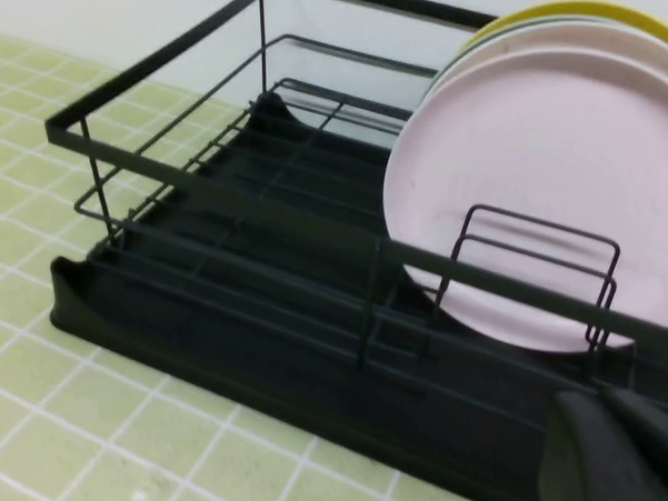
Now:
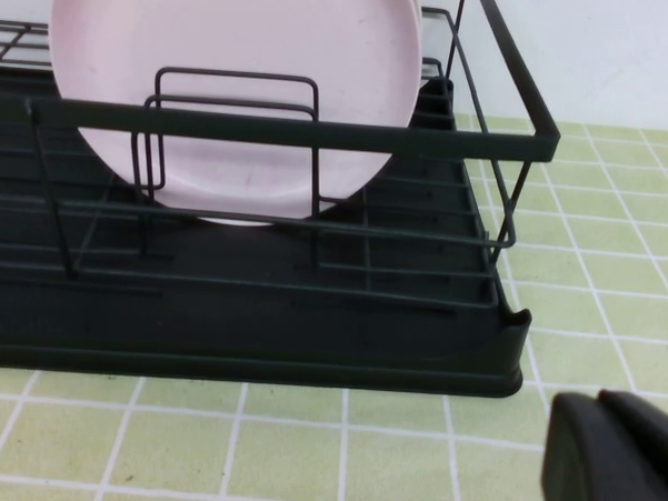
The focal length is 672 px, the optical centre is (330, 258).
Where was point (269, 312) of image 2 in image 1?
[519, 444]
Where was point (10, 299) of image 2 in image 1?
[305, 365]
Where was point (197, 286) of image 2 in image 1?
[457, 397]
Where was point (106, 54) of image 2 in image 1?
[426, 171]
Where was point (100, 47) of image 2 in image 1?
[424, 164]
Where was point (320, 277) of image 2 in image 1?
hidden
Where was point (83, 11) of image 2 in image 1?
[420, 135]
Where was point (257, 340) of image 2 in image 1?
[503, 469]
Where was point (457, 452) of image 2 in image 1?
out of view
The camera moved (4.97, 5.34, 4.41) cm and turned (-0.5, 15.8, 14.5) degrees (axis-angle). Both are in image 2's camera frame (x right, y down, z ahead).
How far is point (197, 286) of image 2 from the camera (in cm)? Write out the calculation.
Same point in image 1: (457, 397)
Lens distortion: small
Corrected for the turn = (457, 397) rotated by (0.5, -15.8, -14.5) degrees = (301, 376)
Shift in x = 301 − 197 = 104 px
Pixels from centre = 301 − 330 = -29 px
Depth = (focal length × move right − pixels from centre × move ahead) ÷ shift = (672 × 4.97 − (-29) × 4.41) ÷ 104 = (3339.84 − (-127.89)) ÷ 104 = 3467.73 ÷ 104 = 33.3 cm
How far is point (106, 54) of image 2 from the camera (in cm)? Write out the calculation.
Same point in image 1: (426, 171)
Lens distortion: small
Corrected for the turn = (426, 171) rotated by (0.5, -15.8, -14.5) degrees = (216, 167)
Shift in y = 167 − 54 = 113 px
Pixels from centre = 167 − 258 = -91 px
Depth = (focal length × move down − pixels from centre × move ahead) ÷ shift = (672 × 5.34 − (-91) × 4.41) ÷ 113 = (3588.48 − (-401.31)) ÷ 113 = 3989.79 ÷ 113 = 35.3 cm
